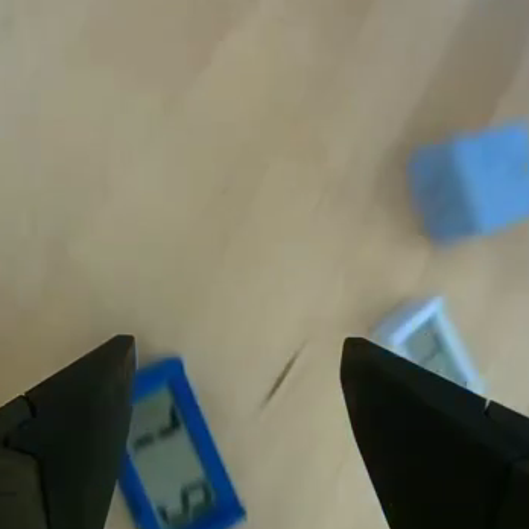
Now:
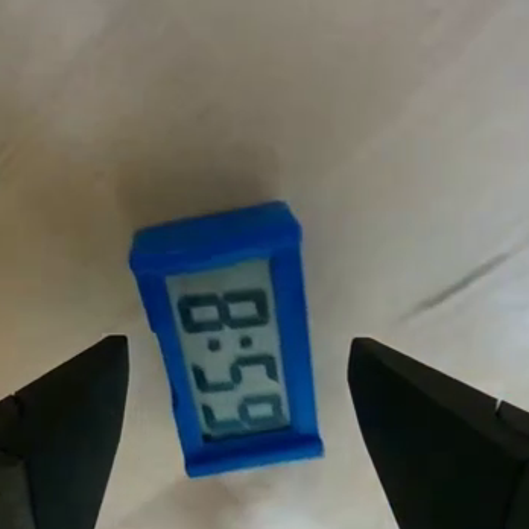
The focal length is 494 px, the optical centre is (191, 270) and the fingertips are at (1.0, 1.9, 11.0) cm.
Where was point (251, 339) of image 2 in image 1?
[173, 444]
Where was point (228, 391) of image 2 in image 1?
[171, 486]
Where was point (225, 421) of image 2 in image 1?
[175, 515]
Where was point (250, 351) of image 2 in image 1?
[175, 453]
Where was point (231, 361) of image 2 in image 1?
[166, 463]
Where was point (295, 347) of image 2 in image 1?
[202, 440]
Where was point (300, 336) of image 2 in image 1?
[203, 431]
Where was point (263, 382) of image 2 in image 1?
[191, 474]
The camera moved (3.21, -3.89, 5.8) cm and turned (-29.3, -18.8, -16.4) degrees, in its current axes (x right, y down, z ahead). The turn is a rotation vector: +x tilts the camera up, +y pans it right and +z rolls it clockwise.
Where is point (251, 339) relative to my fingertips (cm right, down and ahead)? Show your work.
Same point in image 1: (173, 444)
Lens distortion: small
With the camera's turn undone = (173, 444) rotated by (29.3, 18.8, 16.4) degrees = (326, 198)
Disparity in y = 198 − 339 = -141 px
Pixels from centre = 198 − 270 = -72 px
Depth = (focal length × move down − pixels from centre × move ahead) ÷ disparity = (494 × (-3.89) − (-72) × 5.8) ÷ (-141) = (-1921.66 − (-417.6)) ÷ (-141) = -1504.06 ÷ (-141) = 10.7 cm
Right of the camera = (x − centre x) × depth ÷ focal length = (251 − 191) × 10.7 ÷ 494 = 1.3 cm
Down from the camera = (y − centre y) × depth ÷ focal length = (339 − 270) × 10.7 ÷ 494 = 1.5 cm
Offset = (right, down, depth) − fingertips = (1.3, 1.5, 10.7) − (1.0, 1.9, 11.0) = (0.3, -0.4, -0.3) cm
Between the fingers? yes
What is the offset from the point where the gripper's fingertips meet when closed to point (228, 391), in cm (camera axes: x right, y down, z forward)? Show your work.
Same point in image 1: (171, 486)
Lens distortion: small
With the camera's turn undone = (171, 486) rotated by (29.3, 18.8, 16.4) degrees = (311, 234)
Disparity in y = 234 − 391 = -157 px
Pixels from centre = 234 − 270 = -36 px
Depth = (focal length × move down − pixels from centre × move ahead) ÷ disparity = (494 × (-3.89) − (-36) × 5.8) ÷ (-157) = (-1921.66 − (-208.8)) ÷ (-157) = -1712.86 ÷ (-157) = 10.9 cm
Right of the camera = (x − centre x) × depth ÷ focal length = (228 − 191) × 10.9 ÷ 494 = 0.8 cm
Down from the camera = (y − centre y) × depth ÷ focal length = (391 − 270) × 10.9 ÷ 494 = 2.7 cm
Offset = (right, down, depth) − fingertips = (0.8, 2.7, 10.9) − (1.0, 1.9, 11.0) = (-0.2, 0.8, -0.1) cm
Between the fingers? yes
